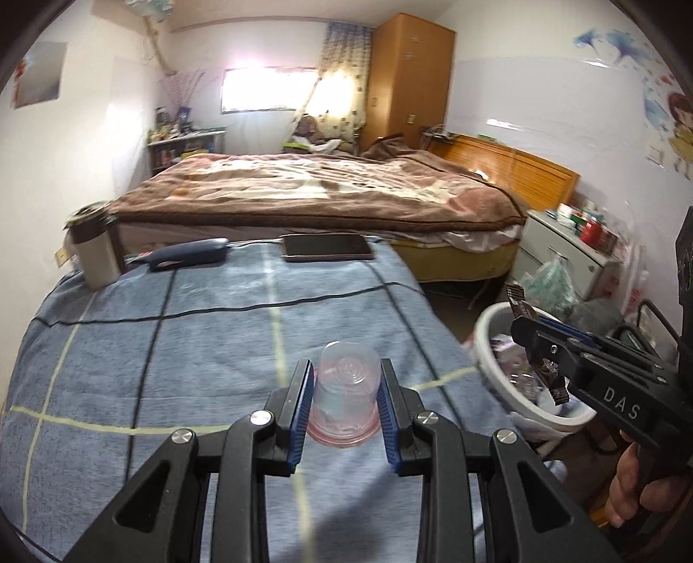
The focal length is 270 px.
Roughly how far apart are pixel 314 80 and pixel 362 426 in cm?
297.3

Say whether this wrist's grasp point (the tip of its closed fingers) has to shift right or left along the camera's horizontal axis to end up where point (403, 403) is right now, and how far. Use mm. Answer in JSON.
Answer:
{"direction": "right", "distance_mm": 21}

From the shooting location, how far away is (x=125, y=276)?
1.093 feet

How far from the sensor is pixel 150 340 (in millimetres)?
254

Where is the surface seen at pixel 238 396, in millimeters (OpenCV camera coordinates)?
(-96, 90, 223)

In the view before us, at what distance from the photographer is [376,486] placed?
16.5cm

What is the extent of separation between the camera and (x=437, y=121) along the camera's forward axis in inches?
73.00

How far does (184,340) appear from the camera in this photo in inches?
10.34

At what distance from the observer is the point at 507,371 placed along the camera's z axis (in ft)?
0.981

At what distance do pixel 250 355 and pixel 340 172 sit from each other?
1370 mm

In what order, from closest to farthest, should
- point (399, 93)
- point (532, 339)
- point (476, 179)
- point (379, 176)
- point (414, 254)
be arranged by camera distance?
1. point (532, 339)
2. point (414, 254)
3. point (476, 179)
4. point (379, 176)
5. point (399, 93)

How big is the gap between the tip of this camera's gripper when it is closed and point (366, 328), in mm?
183

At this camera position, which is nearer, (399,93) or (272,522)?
(272,522)

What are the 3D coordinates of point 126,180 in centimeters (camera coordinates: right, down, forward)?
(-170.6, -94.4, 143.5)

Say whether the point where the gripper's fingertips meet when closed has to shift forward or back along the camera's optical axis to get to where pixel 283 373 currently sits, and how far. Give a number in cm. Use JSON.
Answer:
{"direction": "forward", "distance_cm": 12.1}

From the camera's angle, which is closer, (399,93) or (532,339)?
(532,339)

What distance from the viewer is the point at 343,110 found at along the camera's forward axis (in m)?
2.255

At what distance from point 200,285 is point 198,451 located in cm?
33.3

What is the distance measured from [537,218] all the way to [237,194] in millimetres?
1133

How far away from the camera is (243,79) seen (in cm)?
185.3

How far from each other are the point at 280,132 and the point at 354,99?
831 mm

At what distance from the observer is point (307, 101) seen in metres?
2.108

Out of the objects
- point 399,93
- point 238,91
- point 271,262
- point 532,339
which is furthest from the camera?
point 238,91

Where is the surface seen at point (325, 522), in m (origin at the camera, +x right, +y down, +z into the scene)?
(-0.012, 0.155, 0.138)

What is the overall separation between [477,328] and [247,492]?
0.358 meters

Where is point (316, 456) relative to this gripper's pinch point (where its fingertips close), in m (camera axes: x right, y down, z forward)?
(-0.020, 0.090, 0.056)
